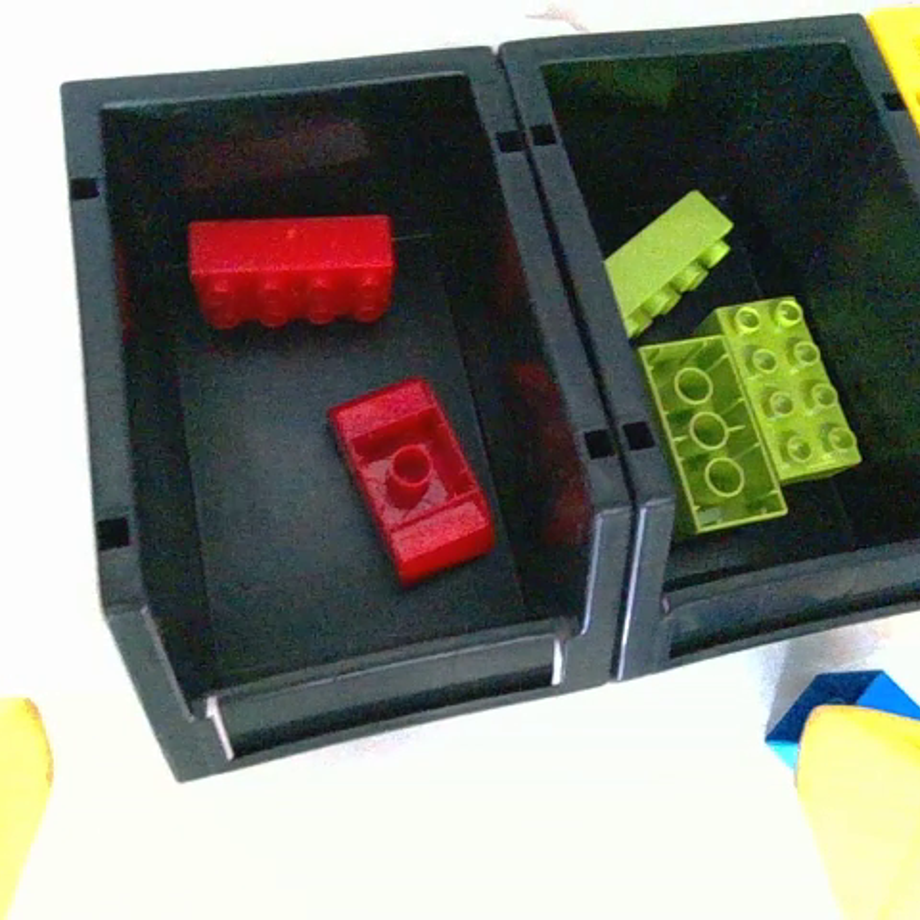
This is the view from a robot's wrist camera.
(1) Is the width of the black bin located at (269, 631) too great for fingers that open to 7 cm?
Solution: Yes
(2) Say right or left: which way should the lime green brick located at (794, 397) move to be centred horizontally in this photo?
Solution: Left
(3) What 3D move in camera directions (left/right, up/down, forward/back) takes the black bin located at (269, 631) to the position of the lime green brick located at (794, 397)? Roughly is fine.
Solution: Right by 17 cm, up by 7 cm, forward by 2 cm
